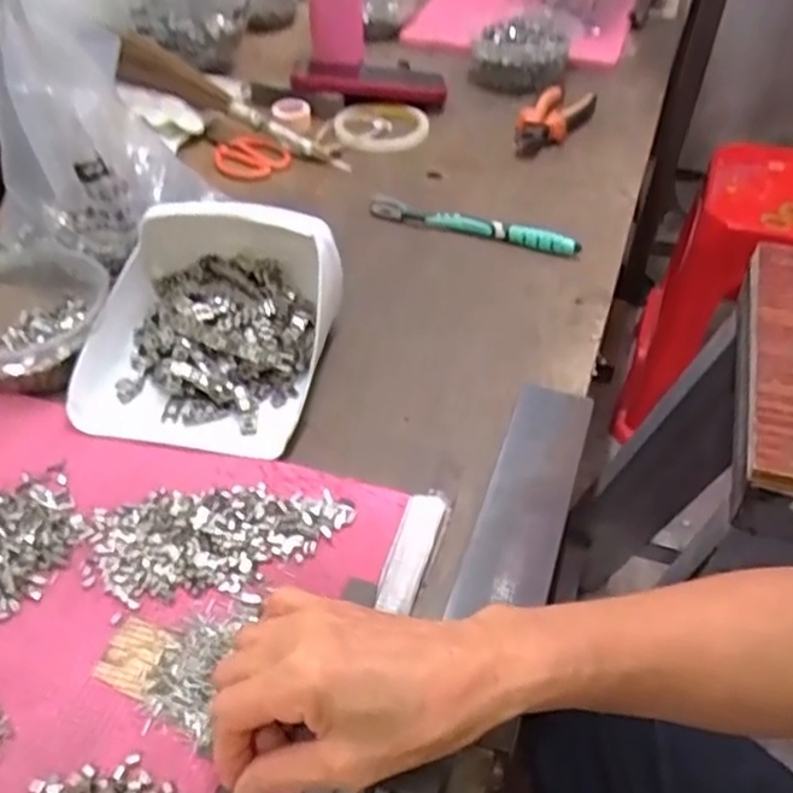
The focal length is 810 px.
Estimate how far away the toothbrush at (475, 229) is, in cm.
70.2
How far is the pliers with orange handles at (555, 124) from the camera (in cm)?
86.3
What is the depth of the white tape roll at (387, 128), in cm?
86.2
